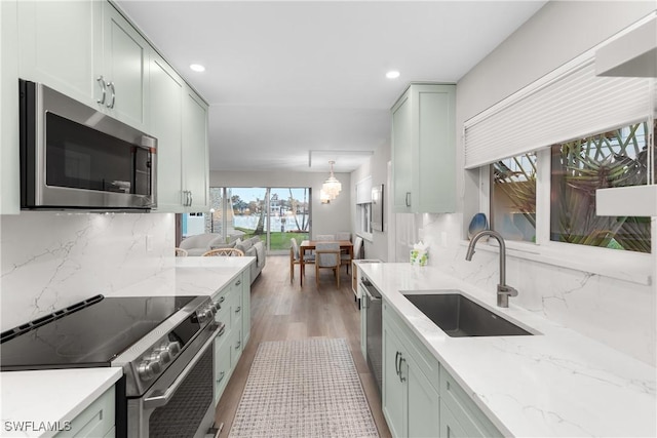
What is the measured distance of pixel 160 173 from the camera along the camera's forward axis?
198 centimetres

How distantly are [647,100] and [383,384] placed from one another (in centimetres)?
192

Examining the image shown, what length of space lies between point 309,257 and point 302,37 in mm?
4906

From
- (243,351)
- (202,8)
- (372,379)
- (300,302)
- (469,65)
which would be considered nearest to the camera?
(202,8)

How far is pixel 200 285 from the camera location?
207 cm

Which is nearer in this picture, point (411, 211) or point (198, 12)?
point (198, 12)

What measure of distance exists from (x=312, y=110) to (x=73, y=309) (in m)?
2.65

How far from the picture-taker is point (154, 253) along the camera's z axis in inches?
94.7

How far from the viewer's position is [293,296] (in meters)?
4.98

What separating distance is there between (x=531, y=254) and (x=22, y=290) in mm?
2360

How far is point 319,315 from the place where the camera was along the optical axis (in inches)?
162

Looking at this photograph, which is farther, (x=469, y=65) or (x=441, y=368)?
(x=469, y=65)

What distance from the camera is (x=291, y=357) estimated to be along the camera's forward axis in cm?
295

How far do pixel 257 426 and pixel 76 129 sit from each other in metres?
1.98

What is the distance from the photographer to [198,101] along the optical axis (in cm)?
266

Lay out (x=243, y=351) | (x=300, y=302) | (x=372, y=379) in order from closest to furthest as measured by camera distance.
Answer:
(x=372, y=379) < (x=243, y=351) < (x=300, y=302)

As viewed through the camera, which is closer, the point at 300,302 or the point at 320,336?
the point at 320,336

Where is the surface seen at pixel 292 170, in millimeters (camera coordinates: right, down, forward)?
(-1009, -1335, 8414)

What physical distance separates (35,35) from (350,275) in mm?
5984

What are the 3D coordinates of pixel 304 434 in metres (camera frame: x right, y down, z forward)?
(-0.15, 1.38, 1.95)

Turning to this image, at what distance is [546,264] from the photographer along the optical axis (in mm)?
1463

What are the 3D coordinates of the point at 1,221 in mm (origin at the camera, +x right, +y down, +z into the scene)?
(-1306, 8, 1215)

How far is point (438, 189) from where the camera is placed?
2377 millimetres
